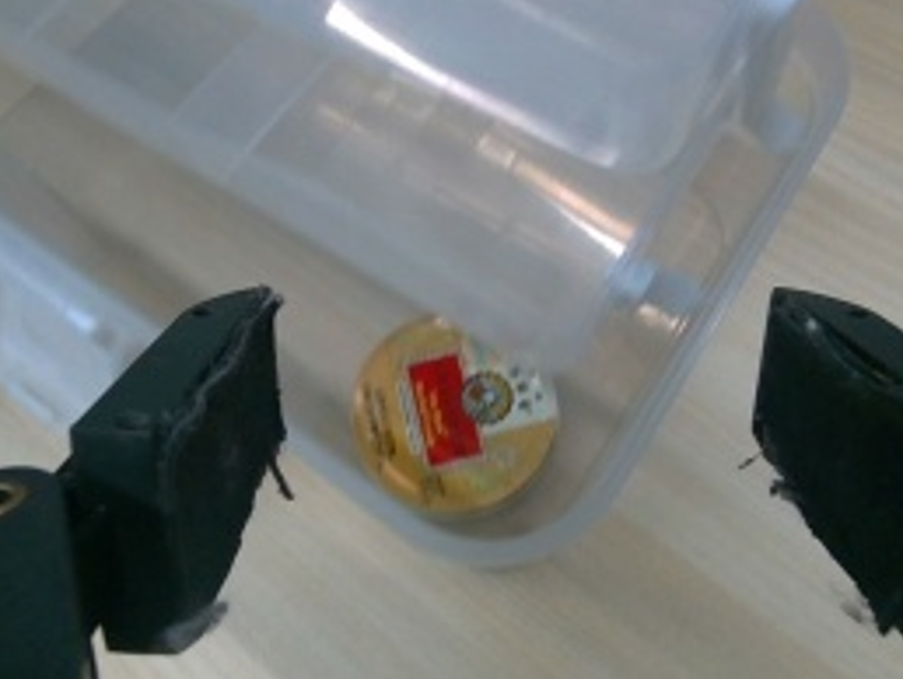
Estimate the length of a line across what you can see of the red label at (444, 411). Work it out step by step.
Physical size ≈ 3.4 cm
Opposite edges: (433, 362), (457, 461)
Apparent size = √((457 - 433)² + (461 - 362)²) = 102 px
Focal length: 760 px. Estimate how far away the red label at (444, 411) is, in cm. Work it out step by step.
Depth = focal length × physical size / apparent size = 760 × 3.4 / 102 = 25.3 cm
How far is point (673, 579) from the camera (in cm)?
25.2
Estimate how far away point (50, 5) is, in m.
0.37
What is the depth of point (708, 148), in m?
0.32
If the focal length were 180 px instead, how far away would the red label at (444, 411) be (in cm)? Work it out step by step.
Depth = focal length × physical size / apparent size = 180 × 3.4 / 102 = 6.0 cm
